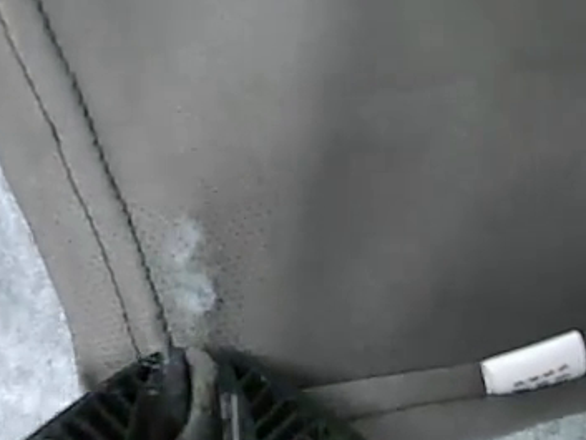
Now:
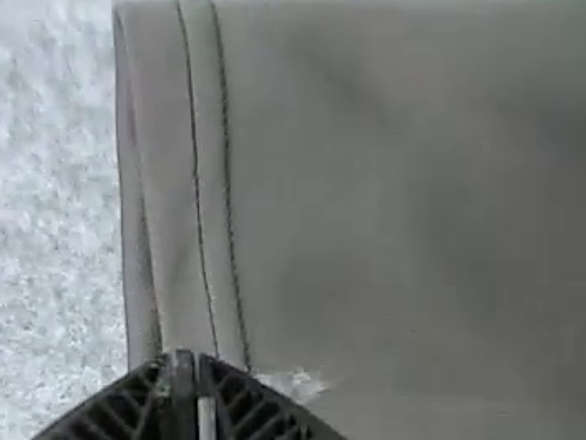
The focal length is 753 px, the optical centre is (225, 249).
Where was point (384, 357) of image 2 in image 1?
[328, 65]
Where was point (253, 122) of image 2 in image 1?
out of view
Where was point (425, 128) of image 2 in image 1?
out of view
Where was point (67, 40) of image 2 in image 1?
out of view
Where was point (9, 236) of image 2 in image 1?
out of view
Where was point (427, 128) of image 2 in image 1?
out of view
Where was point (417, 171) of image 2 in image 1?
out of view
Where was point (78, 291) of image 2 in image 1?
out of view
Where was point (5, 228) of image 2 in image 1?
out of view
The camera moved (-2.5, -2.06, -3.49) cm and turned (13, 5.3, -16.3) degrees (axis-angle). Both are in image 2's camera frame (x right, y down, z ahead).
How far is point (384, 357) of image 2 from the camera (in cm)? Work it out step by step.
Same point in image 1: (328, 65)
Lens distortion: small
With the camera's turn undone = (328, 65) rotated by (-13, -5.3, 16.3) degrees = (279, 263)
Disparity in x = 279 − 384 = -105 px
Pixels from centre = 279 − 225 = 54 px
Depth = (focal length × move right − pixels from centre × move ahead) / disparity = (753 × (-2.5) − 54 × (-3.49)) / (-105) = (-1882.5 − (-188.46)) / (-105) = -1694.04 / (-105) = 16.1 cm
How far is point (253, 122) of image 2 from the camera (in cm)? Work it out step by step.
Same point in image 1: out of view, so can't triangulate
Depth by eye ≈ 15.5 cm
